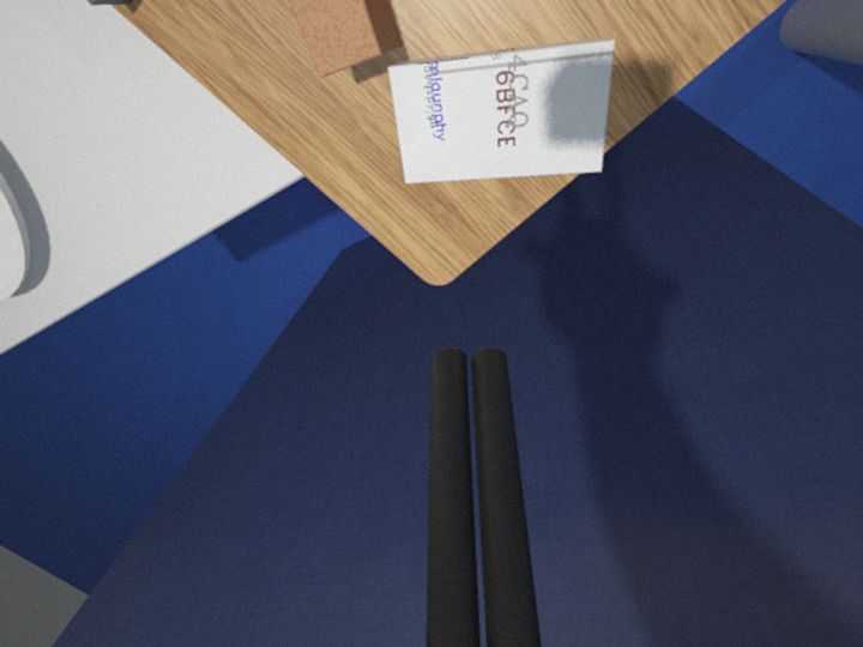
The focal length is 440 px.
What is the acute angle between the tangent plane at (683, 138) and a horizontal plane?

90°

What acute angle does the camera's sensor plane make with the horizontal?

38°

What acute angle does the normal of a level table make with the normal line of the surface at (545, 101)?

0°

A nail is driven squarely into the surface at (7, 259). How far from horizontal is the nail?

69°

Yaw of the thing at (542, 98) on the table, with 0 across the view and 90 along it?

7°

